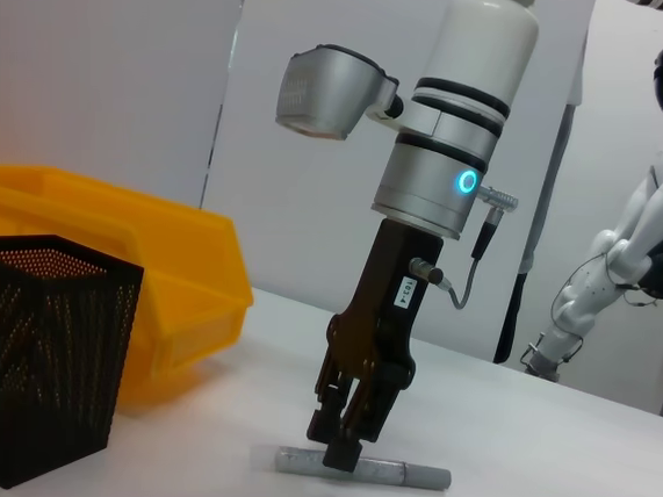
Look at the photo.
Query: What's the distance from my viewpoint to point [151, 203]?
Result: It's roughly 22.9 in from the lens.
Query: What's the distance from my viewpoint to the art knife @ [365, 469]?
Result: It's roughly 17.4 in from the lens.
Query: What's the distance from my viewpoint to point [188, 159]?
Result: It's roughly 33.9 in from the lens.
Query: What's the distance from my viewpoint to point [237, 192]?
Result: It's roughly 34.9 in from the lens.
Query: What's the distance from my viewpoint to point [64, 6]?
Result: It's roughly 24.7 in from the lens.
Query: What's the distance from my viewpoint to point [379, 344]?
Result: It's roughly 15.9 in from the lens.
